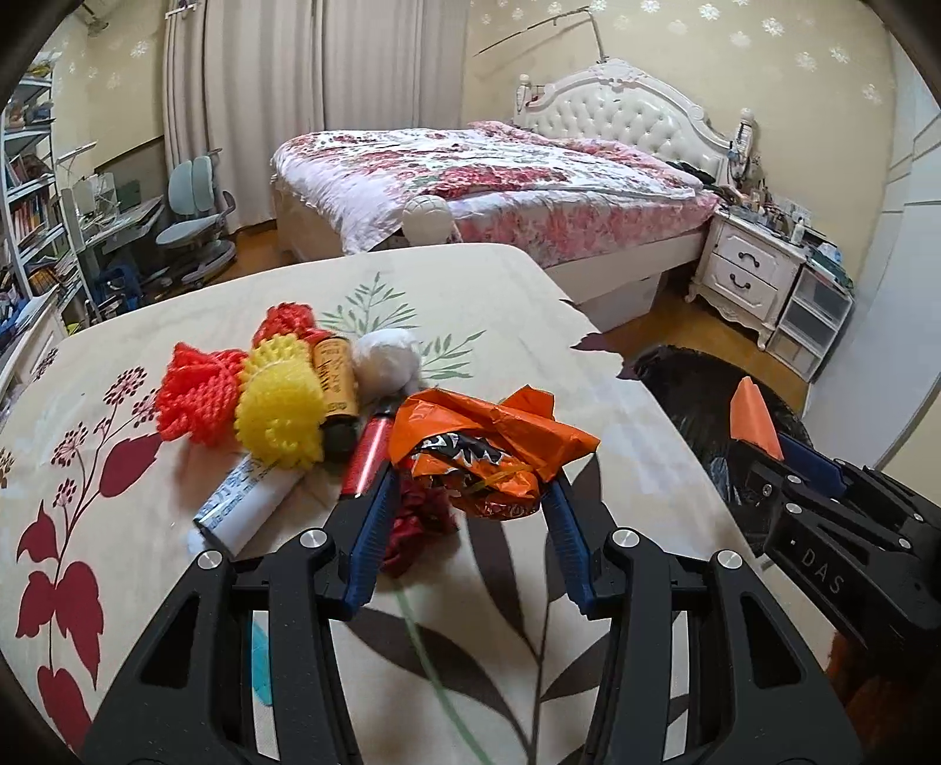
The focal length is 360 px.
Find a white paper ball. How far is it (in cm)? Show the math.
Position in the image: (386, 359)
Edges: (353, 372), (421, 358)
Apparent span = √((421 - 353)² + (372 - 358)²) = 69 px
True span ≈ 4.1 cm
Distance = focal length · true span / apparent span = 360 · 4.1 / 69 = 21.4 cm
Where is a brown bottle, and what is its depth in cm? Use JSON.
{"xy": [336, 383], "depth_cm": 19.5}
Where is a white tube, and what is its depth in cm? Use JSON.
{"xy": [247, 505], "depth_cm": 14.2}
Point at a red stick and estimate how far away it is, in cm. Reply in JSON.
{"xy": [368, 456], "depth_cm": 17.3}
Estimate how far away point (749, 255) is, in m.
1.327
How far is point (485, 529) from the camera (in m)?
0.171
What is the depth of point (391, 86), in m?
2.207
